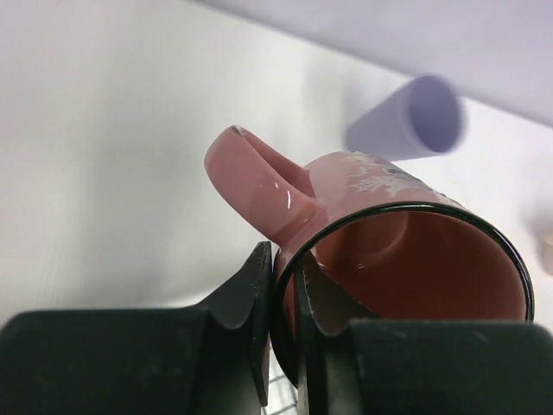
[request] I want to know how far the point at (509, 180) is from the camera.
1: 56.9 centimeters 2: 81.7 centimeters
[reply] 1: 56.9 centimeters
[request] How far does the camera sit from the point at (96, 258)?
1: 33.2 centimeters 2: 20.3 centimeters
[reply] 1: 33.2 centimeters
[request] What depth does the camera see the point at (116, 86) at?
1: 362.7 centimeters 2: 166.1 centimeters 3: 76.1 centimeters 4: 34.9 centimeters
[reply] 4: 34.9 centimeters
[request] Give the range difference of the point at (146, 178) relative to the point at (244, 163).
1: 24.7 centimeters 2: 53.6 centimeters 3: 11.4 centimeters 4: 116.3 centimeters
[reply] 1: 24.7 centimeters
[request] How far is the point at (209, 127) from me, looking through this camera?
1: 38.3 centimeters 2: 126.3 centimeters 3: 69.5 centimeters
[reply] 1: 38.3 centimeters
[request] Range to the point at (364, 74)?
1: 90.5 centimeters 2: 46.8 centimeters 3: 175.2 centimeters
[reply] 2: 46.8 centimeters
